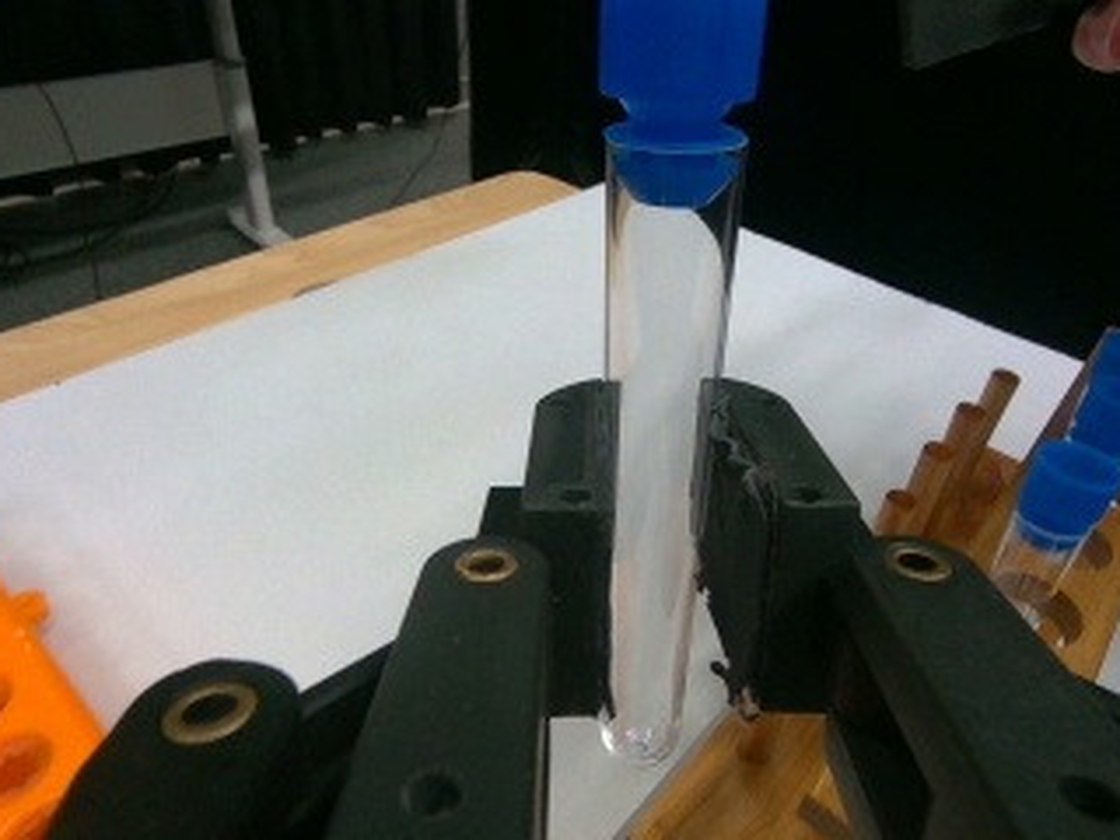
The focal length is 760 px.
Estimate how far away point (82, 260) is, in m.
1.66
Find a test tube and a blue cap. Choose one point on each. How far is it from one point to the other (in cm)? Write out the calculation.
Test tube: pixel (670, 180), depth ≈ 6.4 cm
Blue cap: pixel (1076, 477), depth ≈ 15.0 cm
Difference in the image plane ≈ 9.6 cm
Depth difference = 15.0 − 6.4 = 8.6 cm
Total distance = √(difference in the image plane² + depth difference²) = √(9.6² + 8.6²) = 12.9 cm
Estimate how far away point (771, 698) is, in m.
0.08
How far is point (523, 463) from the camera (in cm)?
32.7
